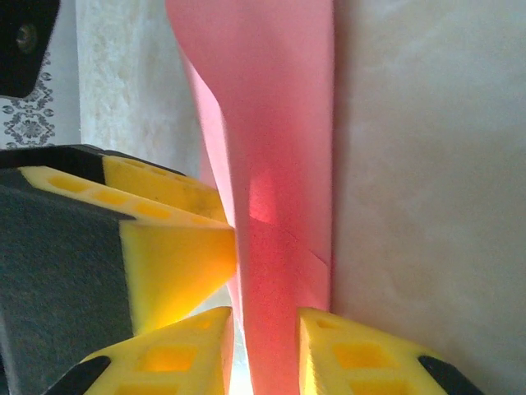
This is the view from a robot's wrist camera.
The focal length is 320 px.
**Question:** Robot self-check: advance 2 cm in gripper direction; still short of the sheet at pixel (279,164)? Answer in JSON.
**Answer:** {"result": true}

**Question:** In the eye-in-hand camera, how far vertically is the sheet at pixel (279,164) from the gripper's approach line (cm)? Answer in JSON. Use signs: + is down.
**Answer:** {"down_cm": -4}

